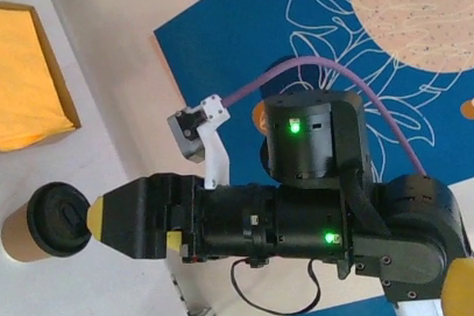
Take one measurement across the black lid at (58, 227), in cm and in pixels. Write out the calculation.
True size ≈ 8.5 cm
Edges: (57, 182), (59, 255)
Apparent size = √((59 - 57)² + (255 - 182)²) = 73 px
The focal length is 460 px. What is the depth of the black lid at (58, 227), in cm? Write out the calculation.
Distance from the camera = focal length × true size / apparent size = 460 × 8.5 / 73 = 53.6 cm
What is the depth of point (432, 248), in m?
0.280
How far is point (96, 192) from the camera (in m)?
0.726
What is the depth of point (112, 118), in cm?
88.4
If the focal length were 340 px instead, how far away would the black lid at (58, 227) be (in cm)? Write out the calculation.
Distance from the camera = focal length × true size / apparent size = 340 × 8.5 / 73 = 39.6 cm
